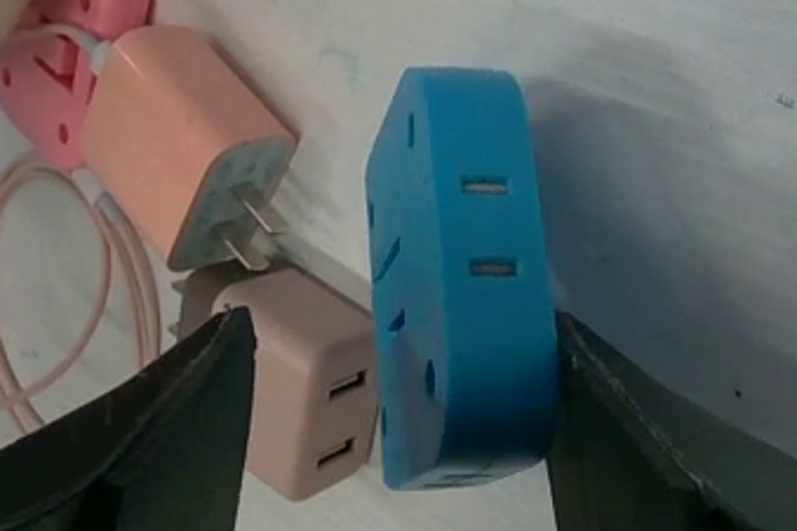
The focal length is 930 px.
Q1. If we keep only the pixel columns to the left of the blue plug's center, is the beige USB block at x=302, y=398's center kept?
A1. yes

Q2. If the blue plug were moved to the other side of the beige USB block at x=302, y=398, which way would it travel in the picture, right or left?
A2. left

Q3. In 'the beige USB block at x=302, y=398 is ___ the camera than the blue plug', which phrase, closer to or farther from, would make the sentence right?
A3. farther from

